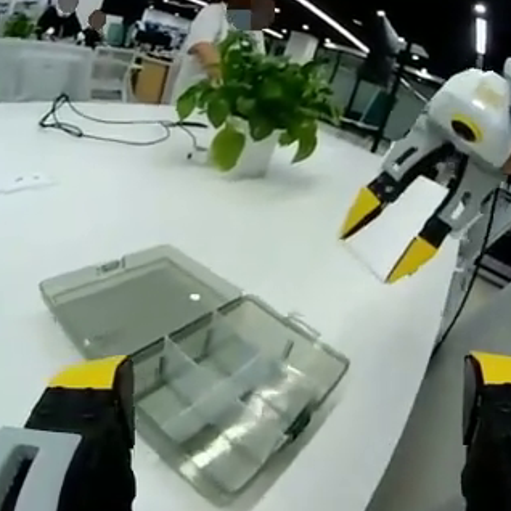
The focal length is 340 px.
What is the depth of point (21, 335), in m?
0.201
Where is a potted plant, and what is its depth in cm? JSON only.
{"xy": [267, 102], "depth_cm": 65.2}
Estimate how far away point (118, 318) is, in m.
0.244
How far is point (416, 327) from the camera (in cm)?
42.9
